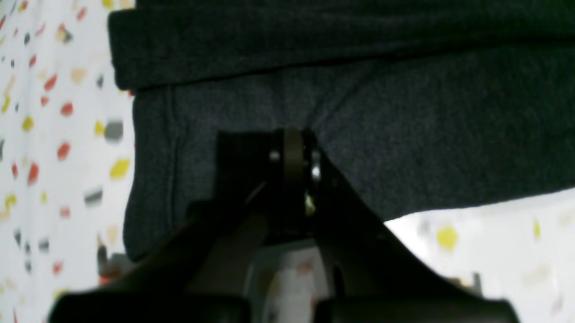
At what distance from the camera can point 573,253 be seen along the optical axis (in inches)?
3.73

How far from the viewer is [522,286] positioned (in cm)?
9.6

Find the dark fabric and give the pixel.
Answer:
(359,98)
